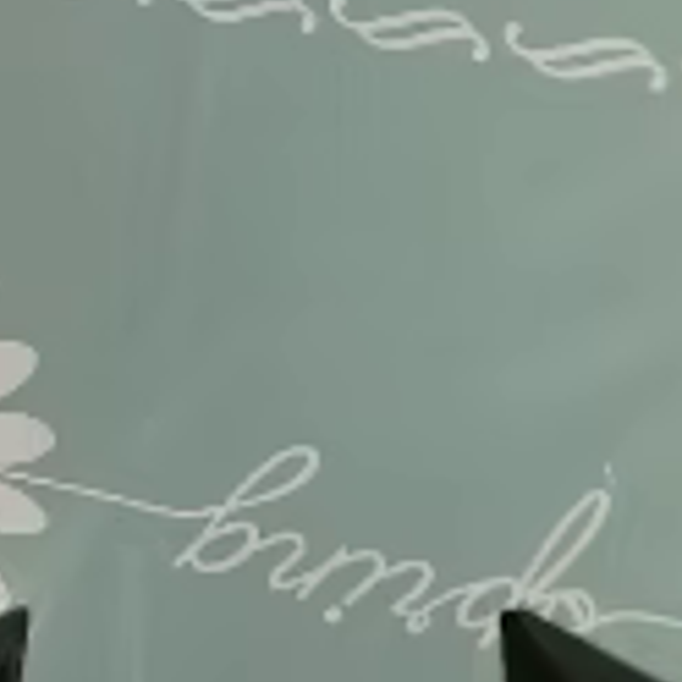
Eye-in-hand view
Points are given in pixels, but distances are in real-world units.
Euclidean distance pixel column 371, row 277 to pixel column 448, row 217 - 21 mm
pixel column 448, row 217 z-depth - 269 mm
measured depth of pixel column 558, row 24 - 256 mm
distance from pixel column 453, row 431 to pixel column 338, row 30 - 90 mm
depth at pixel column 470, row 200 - 267 mm
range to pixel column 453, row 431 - 281 mm
